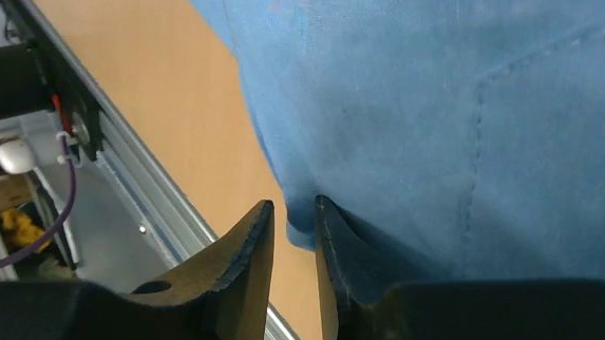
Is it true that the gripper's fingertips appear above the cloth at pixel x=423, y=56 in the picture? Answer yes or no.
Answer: no
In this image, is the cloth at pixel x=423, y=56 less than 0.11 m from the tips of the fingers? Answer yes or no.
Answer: yes
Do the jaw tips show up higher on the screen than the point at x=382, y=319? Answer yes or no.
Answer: yes
